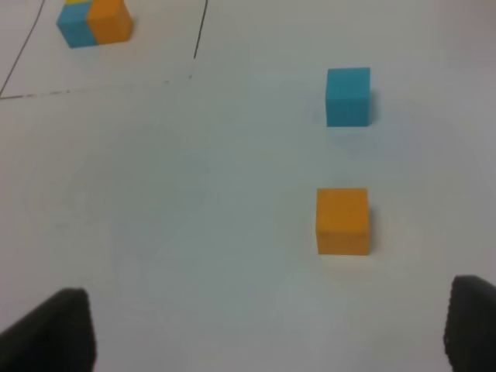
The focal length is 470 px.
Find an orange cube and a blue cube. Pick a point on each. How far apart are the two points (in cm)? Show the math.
Orange cube: pixel (341, 221), depth ≈ 36.0 cm
Blue cube: pixel (348, 94), depth ≈ 43.5 cm
Difference across the image ≈ 11.4 cm
Depth difference = 43.5 - 36.0 = 7.5 cm
Distance = √(difference across the image² + depth difference²) = √(11.4² + 7.5²) = 13.6 cm
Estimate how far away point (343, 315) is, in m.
0.353
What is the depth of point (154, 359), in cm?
35.6
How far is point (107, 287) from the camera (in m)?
0.400
